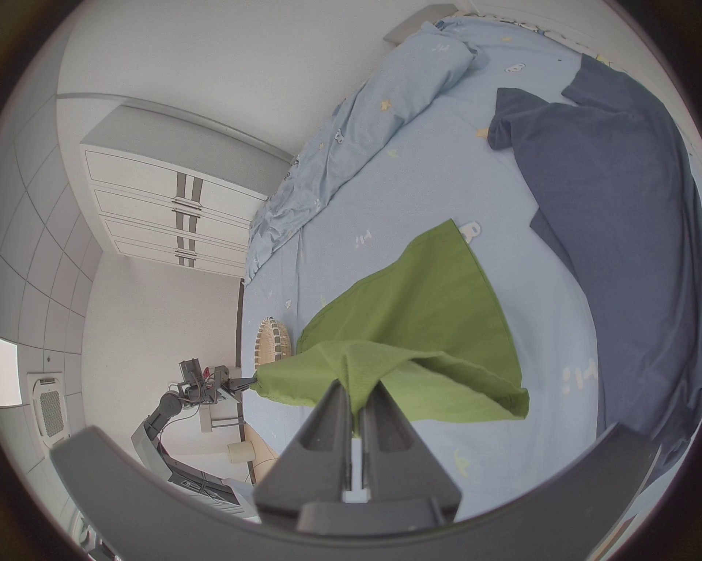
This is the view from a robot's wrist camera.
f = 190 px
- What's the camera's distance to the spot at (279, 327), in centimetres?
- The depth is 55.8 centimetres.
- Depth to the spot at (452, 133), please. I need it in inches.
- About 11.5 inches.
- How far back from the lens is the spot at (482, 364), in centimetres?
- The depth is 20.0 centimetres.
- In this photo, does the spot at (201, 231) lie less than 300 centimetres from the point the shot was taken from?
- yes
